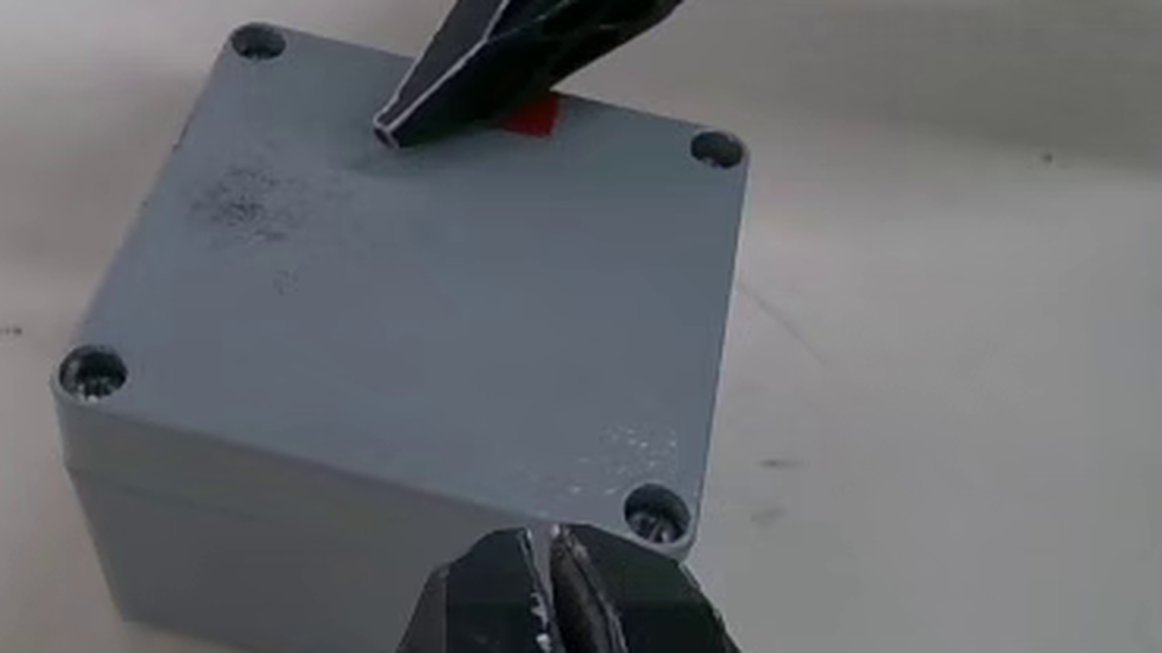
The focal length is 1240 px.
gripper opening for the lid located at x=409, y=296:
72 millimetres
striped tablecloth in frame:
No
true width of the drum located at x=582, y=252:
Not in frame
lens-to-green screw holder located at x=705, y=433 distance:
Not in the image
